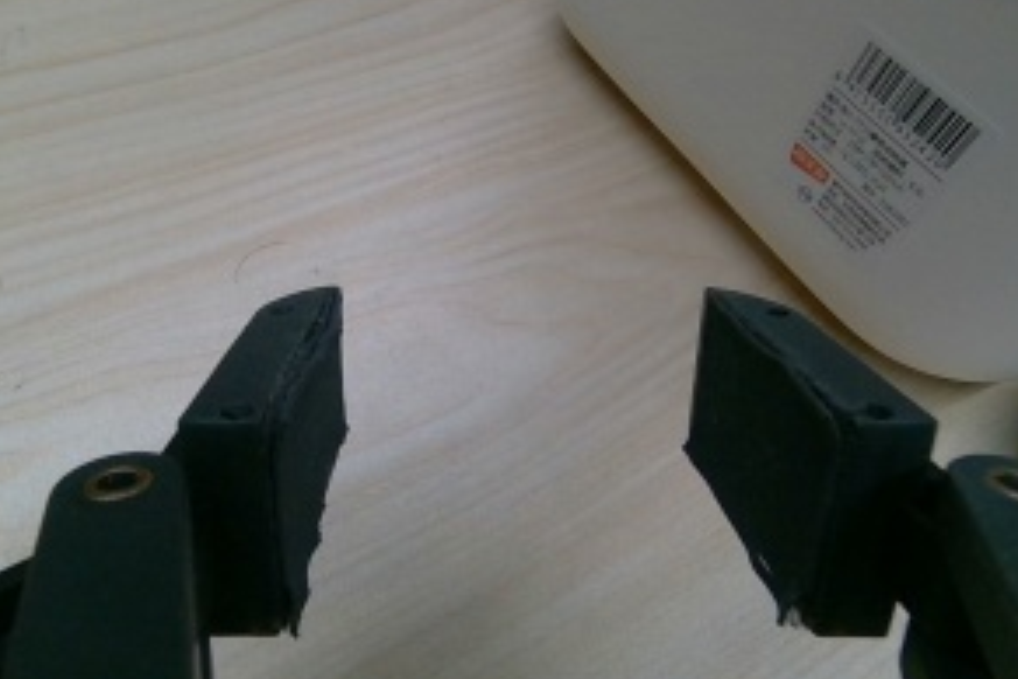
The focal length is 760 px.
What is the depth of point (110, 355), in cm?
15.8
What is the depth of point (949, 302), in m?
0.142
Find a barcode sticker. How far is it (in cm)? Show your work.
Pixel: (886, 138)
Opposite edges: (822, 102), (932, 200)
Apparent size = √((932 - 822)² + (200 - 102)²) = 147 px
Real size ≈ 2.6 cm
Depth = focal length · real size / apparent size = 760 · 2.6 / 147 = 13.4 cm
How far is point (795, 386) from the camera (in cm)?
7.9
